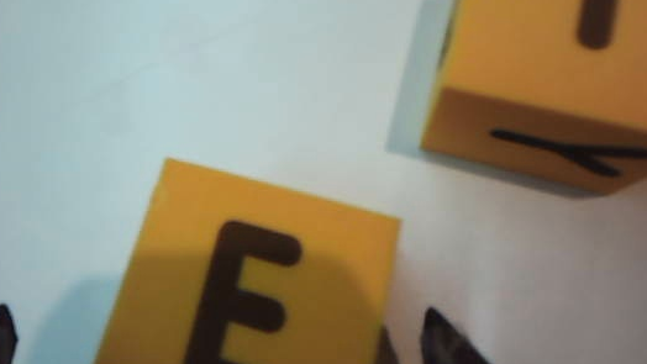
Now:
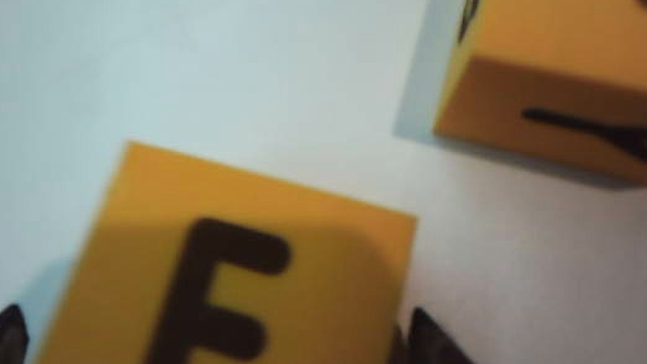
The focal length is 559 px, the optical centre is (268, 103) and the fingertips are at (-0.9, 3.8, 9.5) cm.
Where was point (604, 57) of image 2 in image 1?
[550, 89]
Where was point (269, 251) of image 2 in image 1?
[285, 247]
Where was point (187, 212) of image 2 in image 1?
[217, 217]
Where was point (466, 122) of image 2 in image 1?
[446, 140]
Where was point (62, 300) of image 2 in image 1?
[121, 288]
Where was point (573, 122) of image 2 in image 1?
[533, 141]
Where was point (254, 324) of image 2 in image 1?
[275, 305]
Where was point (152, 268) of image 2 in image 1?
[192, 261]
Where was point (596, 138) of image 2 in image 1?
[554, 154]
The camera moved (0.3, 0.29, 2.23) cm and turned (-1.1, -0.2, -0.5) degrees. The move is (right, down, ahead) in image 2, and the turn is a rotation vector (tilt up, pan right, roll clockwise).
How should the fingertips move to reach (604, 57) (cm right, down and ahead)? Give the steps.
Same point in image 1: (550, 89)
Lens distortion: small
Without the rotation = (550, 89) rotated by (1.1, 0.2, 0.5) degrees = (553, 81)
Disparity in x = 553 - 604 = -51 px
Pixels from centre = 553 - 268 = 285 px
Depth = (focal length × move right - pixels from centre × move ahead) / disparity = (559 × 0.3 - 285 × 2.23) / (-51) = (167.7 - 635.55) / (-51) = -467.85 / (-51) = 9.2 cm
Right of the camera = (x - centre x) × depth / focal length = (604 - 268) × 9.2 / 559 = 5.5 cm
Down from the camera = (y - centre y) × depth / focal length = (57 - 103) × 9.2 / 559 = -0.8 cm
From the fingertips = (right, down, depth) - fingertips = (5.5, -0.8, 9.2) - (-0.9, 3.8, 9.5) = (6.4, -4.6, -0.3) cm
Would closing now pinch that exact spot? no
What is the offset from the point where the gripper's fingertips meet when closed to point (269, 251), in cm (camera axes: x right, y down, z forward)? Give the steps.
Same point in image 1: (285, 247)
Lens distortion: small, but the point shifts too little to triangulate reliably
Depth ≈ 8.6 cm
Right of the camera = (x - centre x) × depth / focal length = (269 - 268) × 8.6 / 559 = 0.0 cm
Down from the camera = (y - centre y) × depth / focal length = (251 - 103) × 8.6 / 559 = 2.3 cm
From the fingertips = (right, down, depth) - fingertips = (0.0, 2.3, 8.6) - (-0.9, 3.8, 9.5) = (0.9, -1.5, -0.9) cm
Would closing now pinch that exact spot? maybe
